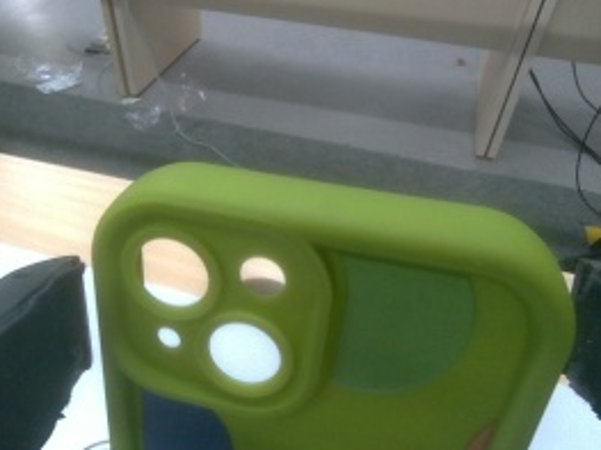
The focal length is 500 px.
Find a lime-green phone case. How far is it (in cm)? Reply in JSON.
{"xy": [341, 343], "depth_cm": 8.2}
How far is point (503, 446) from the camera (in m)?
0.082
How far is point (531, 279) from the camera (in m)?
0.070
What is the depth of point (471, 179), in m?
1.414
